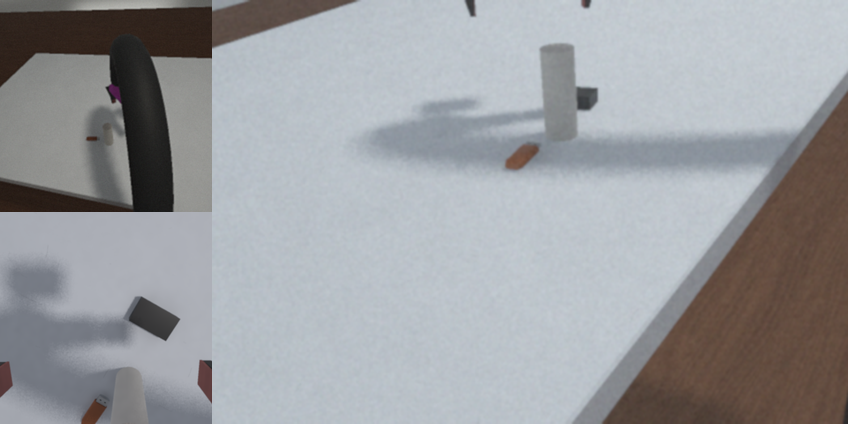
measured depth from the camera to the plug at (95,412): 210 mm
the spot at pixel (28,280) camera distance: 194 mm
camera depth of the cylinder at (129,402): 142 mm
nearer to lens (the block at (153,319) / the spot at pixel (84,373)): The block at (153,319)
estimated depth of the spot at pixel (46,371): 215 mm
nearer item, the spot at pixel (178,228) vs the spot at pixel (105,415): The spot at pixel (178,228)
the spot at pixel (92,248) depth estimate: 179 mm
